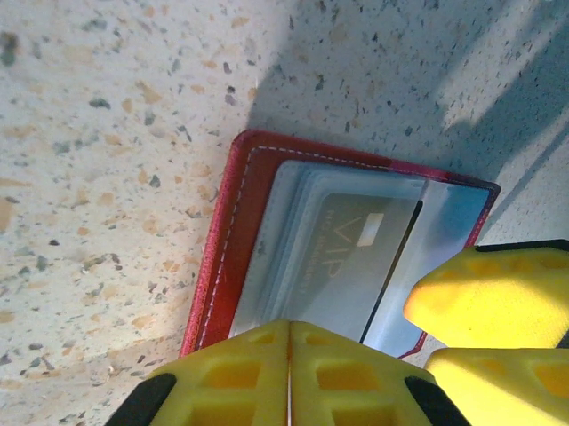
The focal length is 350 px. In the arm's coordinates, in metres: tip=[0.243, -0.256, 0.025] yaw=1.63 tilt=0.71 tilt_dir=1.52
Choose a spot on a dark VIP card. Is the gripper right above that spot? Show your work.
Dark VIP card: pixel (356, 248)
Going straight down, the gripper lands at: (256, 306)
Offset right in the image ≈ 0.031 m
Offset up in the image ≈ 0.012 m
Image right, in the arm's axes = (cos(yaw), sin(yaw)) = (cos(1.63), sin(1.63)) = (-0.059, 0.998)
Image up, in the arm's axes = (-sin(yaw), cos(yaw)) = (-0.998, -0.059)
Move = offset right × image right + offset up × image up = 0.031 × (-0.059, 0.998) + 0.012 × (-0.998, -0.059) = (-0.014, 0.030) m
Goal = tip + move = (0.243, -0.256) + (-0.014, 0.030) = (0.229, -0.226) m
Distance to move = √((-0.014)² + 0.030²) = 0.033 m
Lined up (within 0.02 m)? 0.033 ≥ 0.02, so no
